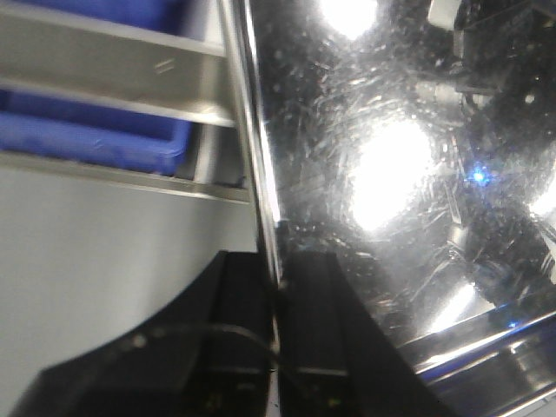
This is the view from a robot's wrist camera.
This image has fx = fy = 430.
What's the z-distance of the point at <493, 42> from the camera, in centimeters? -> 15.1cm
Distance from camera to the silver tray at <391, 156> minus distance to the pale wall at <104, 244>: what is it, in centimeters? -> -78.3cm
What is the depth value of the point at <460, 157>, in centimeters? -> 15.5cm
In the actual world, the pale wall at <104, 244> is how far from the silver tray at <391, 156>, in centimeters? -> 88.6cm
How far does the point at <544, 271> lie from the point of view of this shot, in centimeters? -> 17.9cm
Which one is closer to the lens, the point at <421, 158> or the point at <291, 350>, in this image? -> the point at <291, 350>
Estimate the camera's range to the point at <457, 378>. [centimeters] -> 17.2cm
